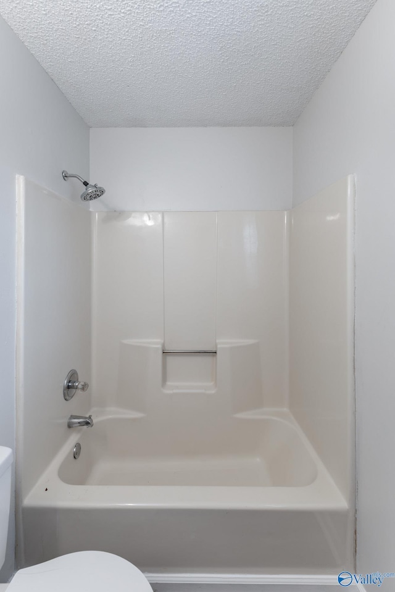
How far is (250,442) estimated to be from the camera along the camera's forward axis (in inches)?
81.3

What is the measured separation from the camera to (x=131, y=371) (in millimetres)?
2094

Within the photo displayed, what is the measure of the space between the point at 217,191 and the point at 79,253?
0.96 meters

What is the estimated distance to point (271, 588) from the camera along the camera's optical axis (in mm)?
1279

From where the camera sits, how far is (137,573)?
94 centimetres

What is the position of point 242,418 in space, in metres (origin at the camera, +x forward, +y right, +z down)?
(2.06, 0.29, 0.79)

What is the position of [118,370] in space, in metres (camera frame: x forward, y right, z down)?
(2.11, -0.53, 0.50)

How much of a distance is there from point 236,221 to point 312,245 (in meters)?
0.59

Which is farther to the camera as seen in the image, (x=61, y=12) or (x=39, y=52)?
(x=39, y=52)

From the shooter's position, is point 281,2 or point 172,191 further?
point 172,191

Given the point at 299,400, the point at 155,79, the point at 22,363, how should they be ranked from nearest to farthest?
the point at 22,363 → the point at 155,79 → the point at 299,400

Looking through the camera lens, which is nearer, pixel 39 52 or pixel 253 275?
pixel 39 52

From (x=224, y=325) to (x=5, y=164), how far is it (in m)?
1.45

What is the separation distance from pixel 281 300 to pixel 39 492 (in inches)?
64.5

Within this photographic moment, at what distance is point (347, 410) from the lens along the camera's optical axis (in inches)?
50.3

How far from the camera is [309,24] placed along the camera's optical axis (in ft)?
3.87

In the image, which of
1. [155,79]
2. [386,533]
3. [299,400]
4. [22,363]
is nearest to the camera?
[386,533]

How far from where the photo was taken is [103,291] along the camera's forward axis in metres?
2.10

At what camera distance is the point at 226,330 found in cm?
210

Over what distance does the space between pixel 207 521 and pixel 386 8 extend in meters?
1.93

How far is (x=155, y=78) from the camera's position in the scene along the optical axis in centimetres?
150

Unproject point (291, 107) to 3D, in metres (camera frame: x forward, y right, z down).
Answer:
(1.81, 0.53, -1.07)

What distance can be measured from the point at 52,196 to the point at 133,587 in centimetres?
152
